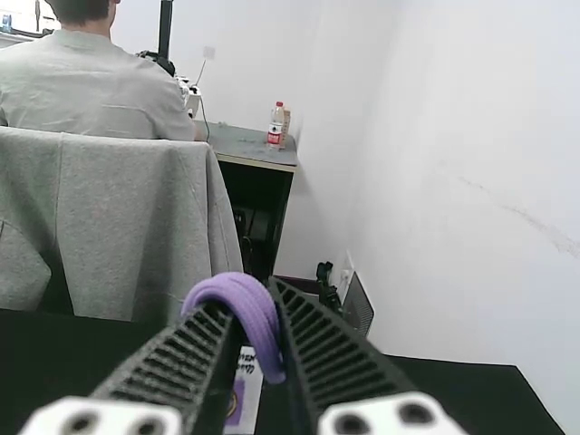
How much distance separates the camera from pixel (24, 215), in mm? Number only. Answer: 733
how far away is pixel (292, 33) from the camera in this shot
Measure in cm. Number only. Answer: 183.6
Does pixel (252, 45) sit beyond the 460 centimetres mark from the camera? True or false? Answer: false
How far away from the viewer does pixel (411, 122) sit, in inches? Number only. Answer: 51.7
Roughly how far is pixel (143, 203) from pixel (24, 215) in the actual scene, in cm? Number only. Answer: 20.4
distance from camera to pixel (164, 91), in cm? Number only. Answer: 97.8
